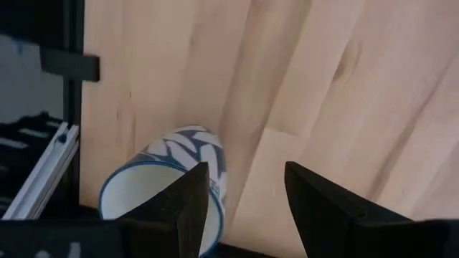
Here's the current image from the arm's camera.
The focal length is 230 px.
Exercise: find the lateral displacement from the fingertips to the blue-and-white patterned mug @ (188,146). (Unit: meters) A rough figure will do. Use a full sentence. To line the gripper up with the blue-and-white patterned mug @ (188,146), it needs to move 0.04 m to the left.
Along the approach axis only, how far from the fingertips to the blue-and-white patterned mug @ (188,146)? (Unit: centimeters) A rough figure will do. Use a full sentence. Moving straight along its axis, the tool tip reaches the level of the blue-and-white patterned mug @ (188,146) after 6 cm.
